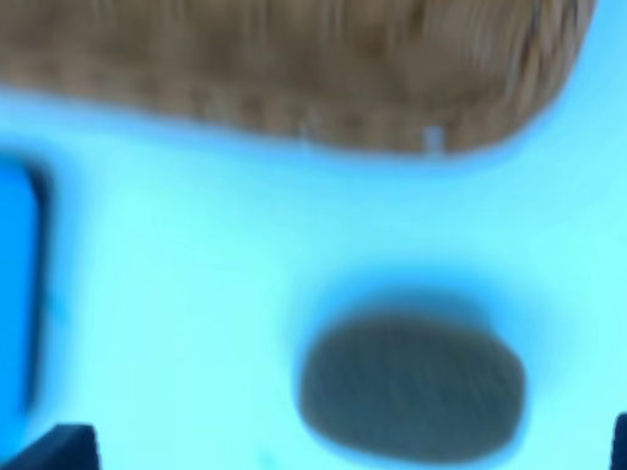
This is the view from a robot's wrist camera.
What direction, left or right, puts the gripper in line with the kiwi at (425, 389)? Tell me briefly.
To center on the kiwi at (425, 389), the arm must translate right.
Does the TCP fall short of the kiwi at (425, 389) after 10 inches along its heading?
no
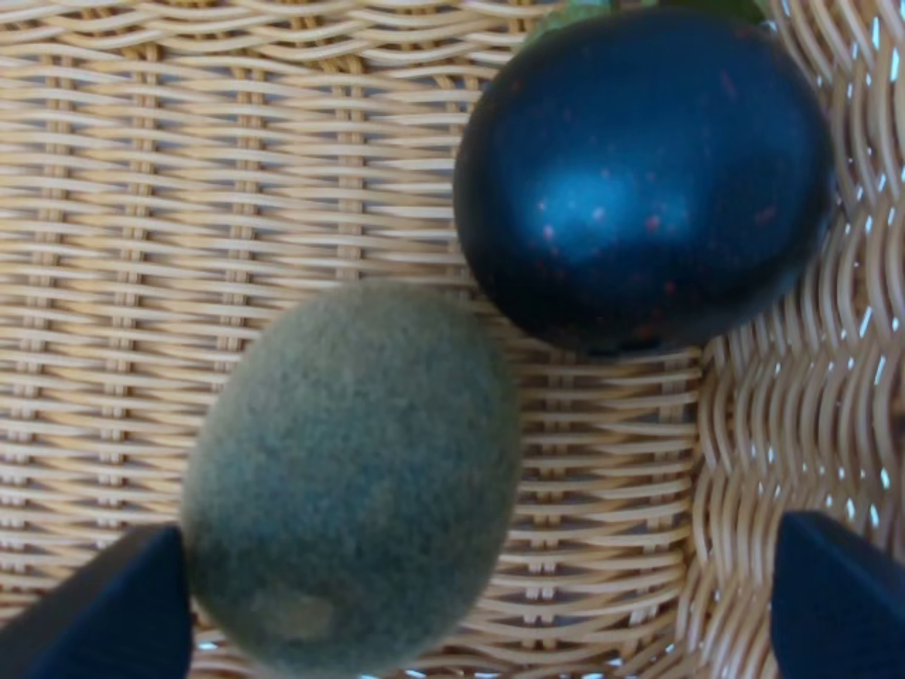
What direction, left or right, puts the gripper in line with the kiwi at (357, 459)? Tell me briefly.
To center on the kiwi at (357, 459), the arm must translate left.
